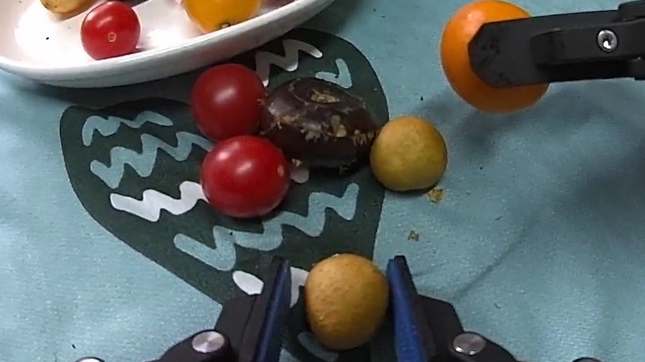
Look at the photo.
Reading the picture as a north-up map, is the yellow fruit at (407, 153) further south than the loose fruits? yes
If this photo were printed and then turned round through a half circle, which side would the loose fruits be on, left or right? left
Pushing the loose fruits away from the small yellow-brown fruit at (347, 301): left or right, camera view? right
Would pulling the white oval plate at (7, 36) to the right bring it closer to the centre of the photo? yes
